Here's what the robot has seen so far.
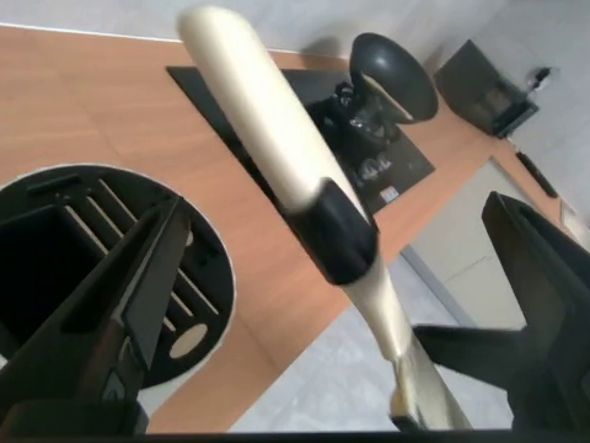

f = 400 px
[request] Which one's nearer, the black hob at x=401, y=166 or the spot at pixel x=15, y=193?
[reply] The spot at pixel x=15, y=193.
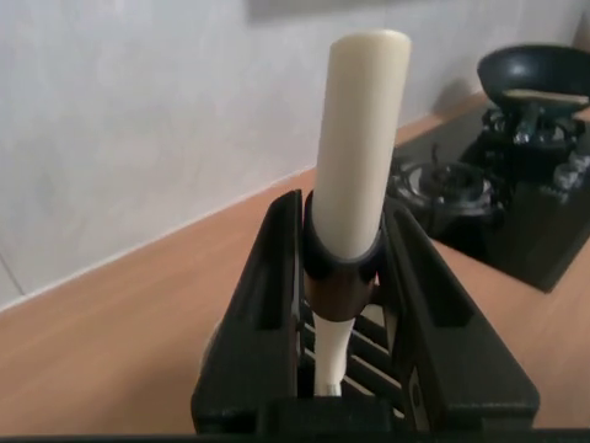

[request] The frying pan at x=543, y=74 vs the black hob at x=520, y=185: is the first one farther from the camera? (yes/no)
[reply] Yes.
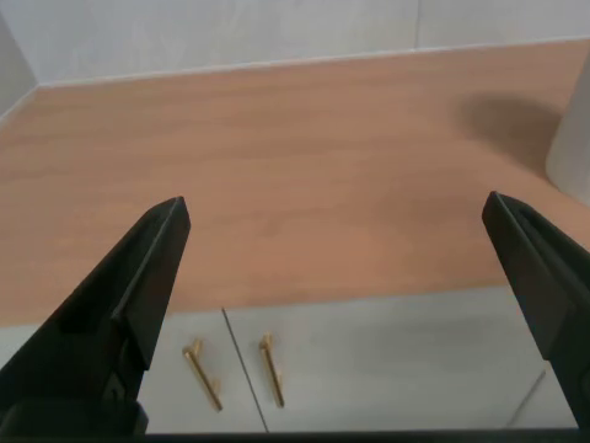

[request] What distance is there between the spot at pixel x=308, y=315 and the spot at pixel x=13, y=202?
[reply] Roughly 15.6 inches.
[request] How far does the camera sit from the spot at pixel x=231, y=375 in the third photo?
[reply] Roughly 19.2 inches.
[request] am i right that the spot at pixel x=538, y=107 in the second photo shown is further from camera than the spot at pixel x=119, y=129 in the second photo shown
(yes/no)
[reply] Yes.
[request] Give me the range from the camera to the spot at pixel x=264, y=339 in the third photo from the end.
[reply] Roughly 19.5 inches.
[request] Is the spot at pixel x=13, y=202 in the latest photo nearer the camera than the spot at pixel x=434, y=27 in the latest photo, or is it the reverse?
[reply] The spot at pixel x=13, y=202 in the latest photo.
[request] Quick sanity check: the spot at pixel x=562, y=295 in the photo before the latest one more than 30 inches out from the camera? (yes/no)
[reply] No.
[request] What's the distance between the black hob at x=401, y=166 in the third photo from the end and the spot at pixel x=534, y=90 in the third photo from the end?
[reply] Roughly 43.2 inches.
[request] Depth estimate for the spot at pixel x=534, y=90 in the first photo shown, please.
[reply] Roughly 65.1 inches.
